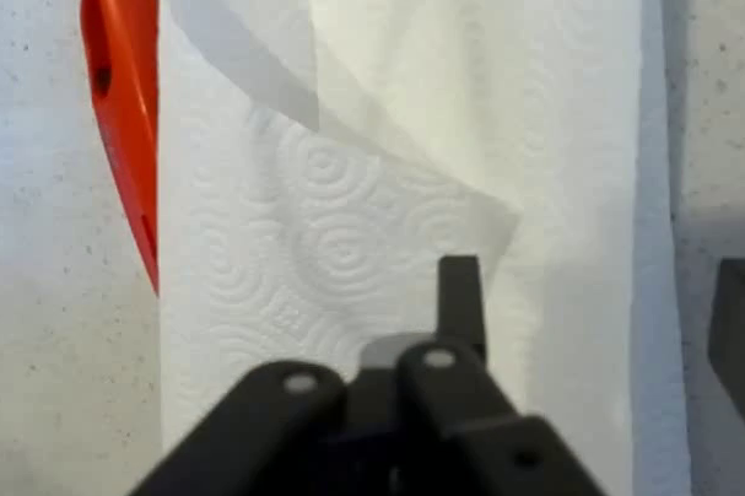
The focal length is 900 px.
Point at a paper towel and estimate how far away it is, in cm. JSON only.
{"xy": [411, 79], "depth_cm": 25.7}
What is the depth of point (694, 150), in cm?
22.9
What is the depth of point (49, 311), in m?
0.451
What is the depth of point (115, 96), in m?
0.326
